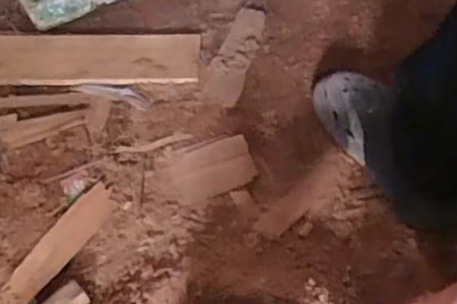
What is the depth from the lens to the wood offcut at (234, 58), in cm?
91.7
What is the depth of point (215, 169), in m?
0.770
